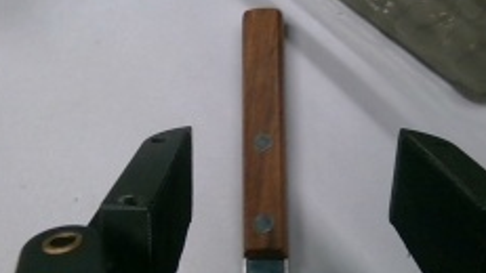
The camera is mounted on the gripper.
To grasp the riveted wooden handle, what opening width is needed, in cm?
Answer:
1.3cm
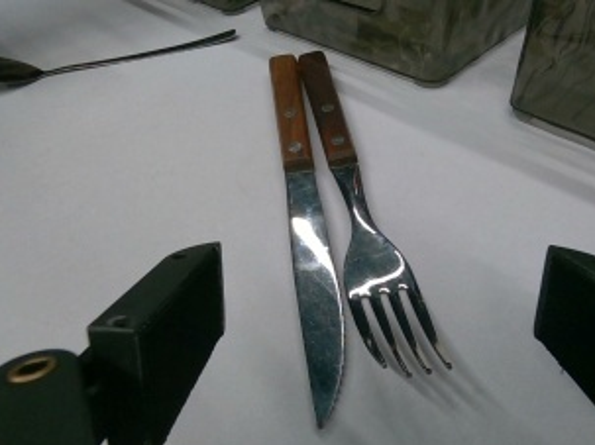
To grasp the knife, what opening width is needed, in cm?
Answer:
1.3cm
